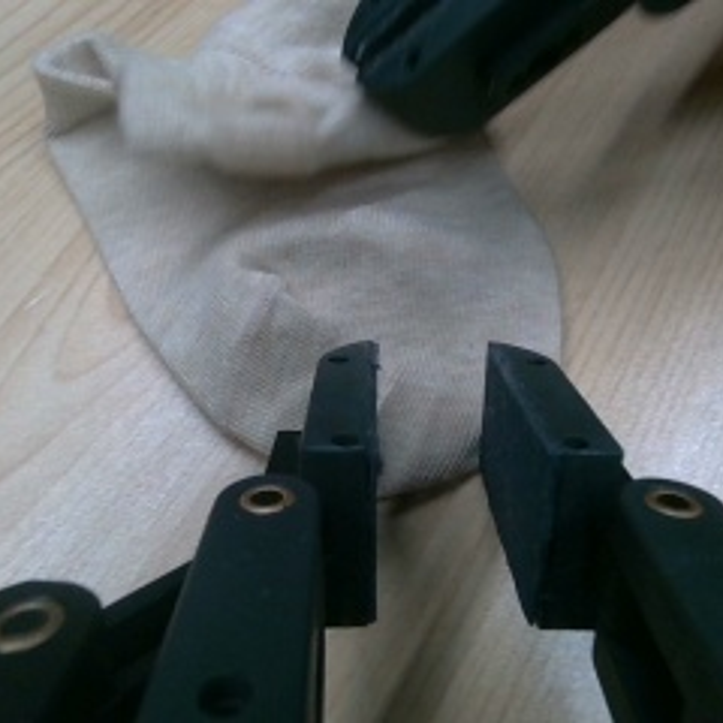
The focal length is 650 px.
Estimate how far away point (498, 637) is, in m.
0.099
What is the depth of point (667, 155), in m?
0.143
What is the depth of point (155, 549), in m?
0.104
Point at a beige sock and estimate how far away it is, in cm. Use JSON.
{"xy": [302, 233], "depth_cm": 10.7}
